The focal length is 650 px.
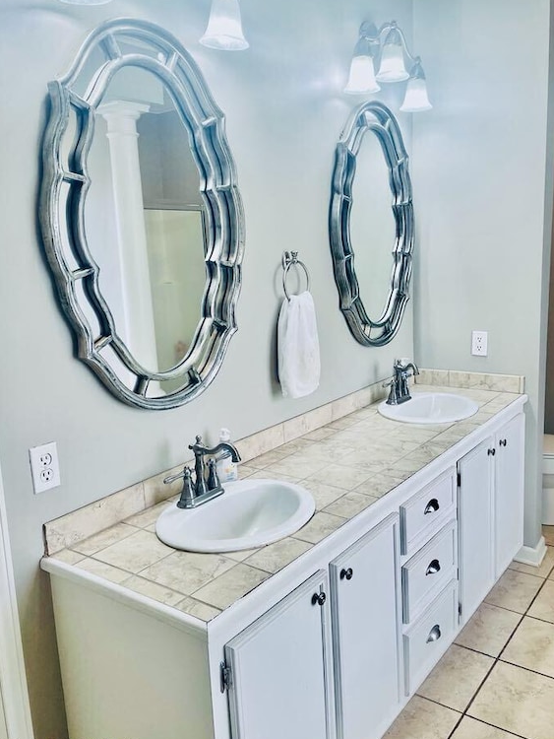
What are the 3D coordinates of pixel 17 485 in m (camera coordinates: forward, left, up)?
(1.49, 0.59, -0.26)

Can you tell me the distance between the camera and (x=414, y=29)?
116 inches

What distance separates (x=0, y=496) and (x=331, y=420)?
139 cm

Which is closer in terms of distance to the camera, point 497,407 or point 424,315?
point 497,407

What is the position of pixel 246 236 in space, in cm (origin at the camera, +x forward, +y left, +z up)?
(209, 10, 42)

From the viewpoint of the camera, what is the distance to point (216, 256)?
1.99m

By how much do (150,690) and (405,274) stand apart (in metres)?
2.13

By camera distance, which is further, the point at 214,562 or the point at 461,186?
the point at 461,186

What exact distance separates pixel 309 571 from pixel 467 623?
4.53ft

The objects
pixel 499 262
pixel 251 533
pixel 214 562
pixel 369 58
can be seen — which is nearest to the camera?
pixel 214 562

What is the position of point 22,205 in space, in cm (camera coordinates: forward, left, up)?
(147, 57, 37)

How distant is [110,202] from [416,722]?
6.01ft

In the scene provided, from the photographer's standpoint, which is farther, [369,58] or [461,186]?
[461,186]

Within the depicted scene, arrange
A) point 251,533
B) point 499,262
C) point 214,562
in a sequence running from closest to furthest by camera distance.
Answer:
point 214,562 → point 251,533 → point 499,262

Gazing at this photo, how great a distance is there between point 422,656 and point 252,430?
0.91m

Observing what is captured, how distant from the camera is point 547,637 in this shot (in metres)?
2.48

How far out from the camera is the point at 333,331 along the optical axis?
257cm

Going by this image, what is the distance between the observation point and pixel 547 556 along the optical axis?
10.1 ft

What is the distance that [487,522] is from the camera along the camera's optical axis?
253 centimetres

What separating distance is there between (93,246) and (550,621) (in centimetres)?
223

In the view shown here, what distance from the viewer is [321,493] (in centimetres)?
186

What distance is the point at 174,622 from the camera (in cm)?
130

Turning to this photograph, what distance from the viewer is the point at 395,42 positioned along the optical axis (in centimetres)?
252
